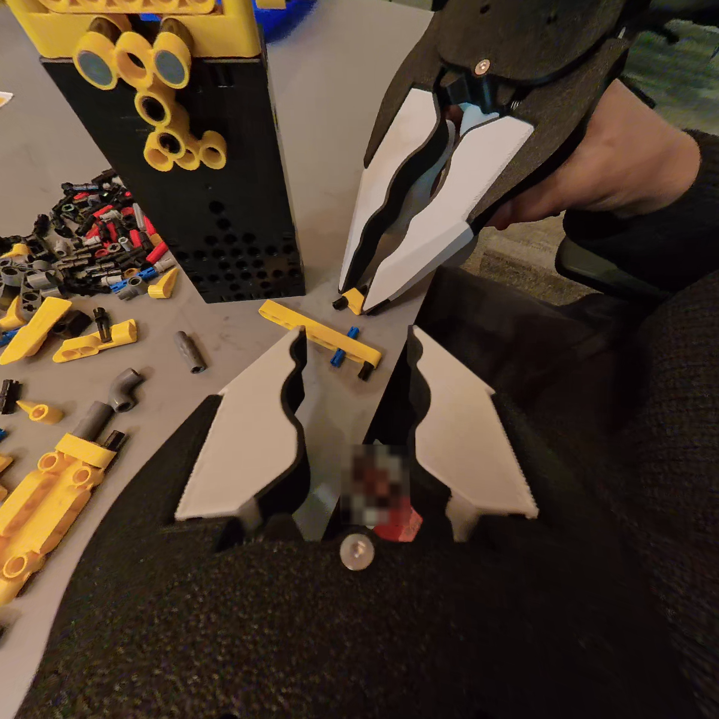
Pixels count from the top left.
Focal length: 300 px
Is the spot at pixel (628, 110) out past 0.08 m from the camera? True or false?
True
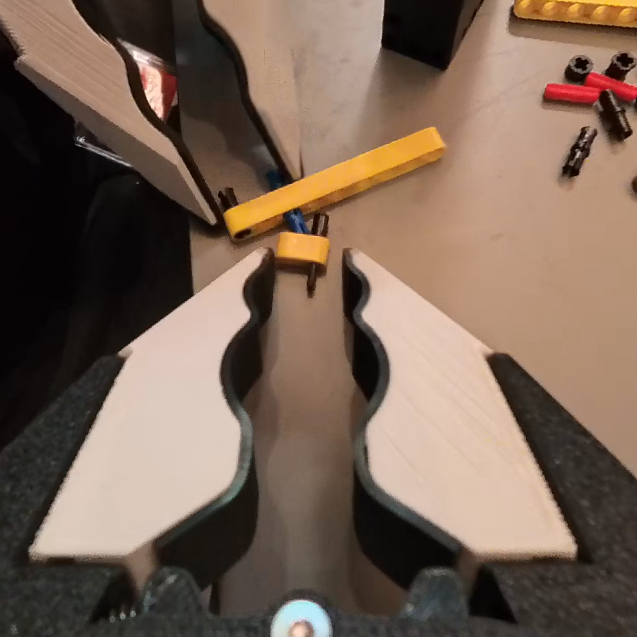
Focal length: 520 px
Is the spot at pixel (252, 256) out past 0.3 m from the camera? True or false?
False
